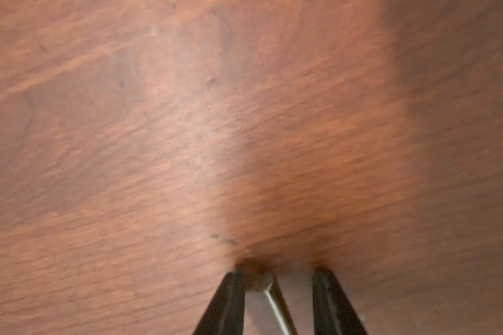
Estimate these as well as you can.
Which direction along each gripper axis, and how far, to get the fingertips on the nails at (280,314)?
2 mm left, 4 mm down and 4 mm back
